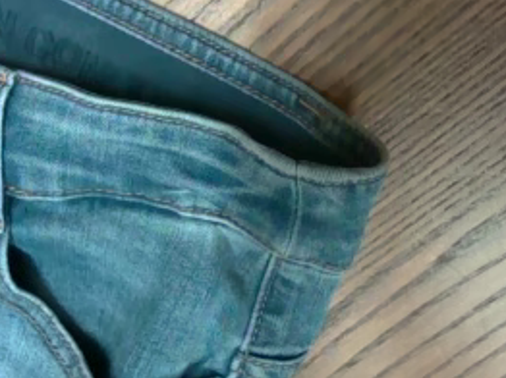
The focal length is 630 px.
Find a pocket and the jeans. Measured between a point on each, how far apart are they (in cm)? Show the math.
Pocket: at (140, 272), depth ≈ 20.1 cm
Jeans: at (20, 207), depth ≈ 19.3 cm
Offset in the image plane ≈ 4.1 cm
Depth offset = 20.1 − 19.3 = 0.8 cm
Distance = √(offset in the image plane² + depth offset²) = √(4.1² + 0.8²) = 4.2 cm
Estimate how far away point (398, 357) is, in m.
0.222
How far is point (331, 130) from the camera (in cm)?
18.1
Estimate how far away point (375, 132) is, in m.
0.187
